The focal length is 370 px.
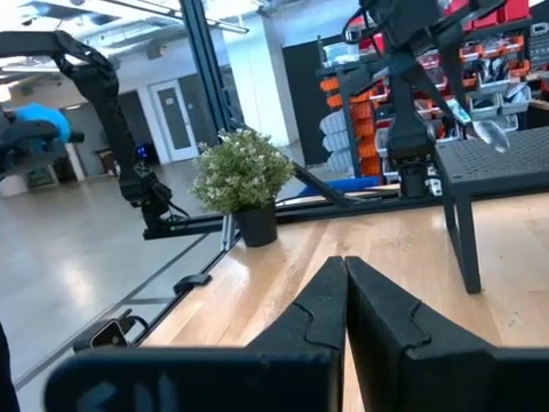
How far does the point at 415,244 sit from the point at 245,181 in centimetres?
29.3

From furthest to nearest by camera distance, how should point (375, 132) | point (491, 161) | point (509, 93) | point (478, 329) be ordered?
1. point (375, 132)
2. point (509, 93)
3. point (491, 161)
4. point (478, 329)

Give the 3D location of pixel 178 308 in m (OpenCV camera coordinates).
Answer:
(-0.139, 0.150, 0.553)

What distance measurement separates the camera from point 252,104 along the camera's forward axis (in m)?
5.35

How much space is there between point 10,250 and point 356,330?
5.62 m

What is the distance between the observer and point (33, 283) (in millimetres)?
3456

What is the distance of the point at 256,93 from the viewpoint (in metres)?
5.28

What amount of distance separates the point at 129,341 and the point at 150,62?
523.3 cm

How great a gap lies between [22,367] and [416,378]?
2648 millimetres

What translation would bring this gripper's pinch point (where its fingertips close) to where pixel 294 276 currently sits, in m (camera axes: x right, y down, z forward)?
(0.012, 0.088, 0.452)

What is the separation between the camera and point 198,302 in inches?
21.79

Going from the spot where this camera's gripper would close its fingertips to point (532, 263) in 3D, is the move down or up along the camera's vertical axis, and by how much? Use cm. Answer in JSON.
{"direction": "down", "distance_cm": 5.3}

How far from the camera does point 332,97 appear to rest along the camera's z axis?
2.90 metres

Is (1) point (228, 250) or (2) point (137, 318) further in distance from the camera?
(1) point (228, 250)

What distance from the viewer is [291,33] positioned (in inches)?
192.29

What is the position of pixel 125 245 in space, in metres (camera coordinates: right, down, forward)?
(-1.517, 0.405, 3.909)

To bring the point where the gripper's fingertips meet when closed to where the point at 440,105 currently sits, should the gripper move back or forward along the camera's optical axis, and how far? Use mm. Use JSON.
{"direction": "forward", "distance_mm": 275}

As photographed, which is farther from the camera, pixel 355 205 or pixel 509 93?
pixel 509 93

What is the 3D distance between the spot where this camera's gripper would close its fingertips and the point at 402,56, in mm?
341

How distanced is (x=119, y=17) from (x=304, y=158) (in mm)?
3005

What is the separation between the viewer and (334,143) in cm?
292.3

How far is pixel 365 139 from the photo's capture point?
2.83 meters

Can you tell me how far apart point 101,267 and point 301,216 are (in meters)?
3.14

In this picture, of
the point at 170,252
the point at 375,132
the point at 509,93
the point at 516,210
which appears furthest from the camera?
the point at 170,252

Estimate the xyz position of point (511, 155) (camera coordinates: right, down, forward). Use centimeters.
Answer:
(28.1, -6.0, 41.2)

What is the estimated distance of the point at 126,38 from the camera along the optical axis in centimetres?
501.6

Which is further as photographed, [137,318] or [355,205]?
[355,205]
